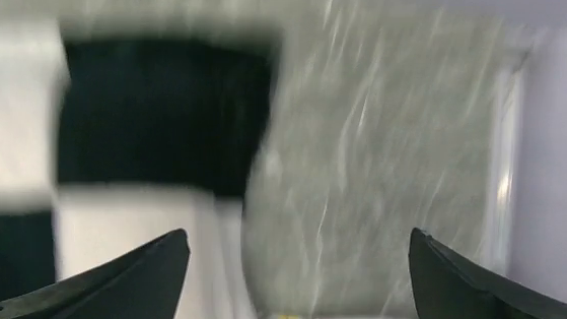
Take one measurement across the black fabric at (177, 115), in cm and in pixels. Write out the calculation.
Real size: about 14.0 cm
Endpoints: (61, 106), (268, 123)
Apparent size = sqrt((268 - 61)^2 + (123 - 106)^2) = 208 px
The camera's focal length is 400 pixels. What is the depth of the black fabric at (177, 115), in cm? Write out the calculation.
Distance = focal length * real size / apparent size = 400 * 14.0 / 208 = 26.9 cm
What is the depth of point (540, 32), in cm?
37.9
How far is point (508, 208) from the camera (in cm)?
38.4
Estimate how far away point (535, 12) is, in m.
0.364
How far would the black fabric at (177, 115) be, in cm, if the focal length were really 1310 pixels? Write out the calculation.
Distance = focal length * real size / apparent size = 1310 * 14.0 / 208 = 88.2 cm
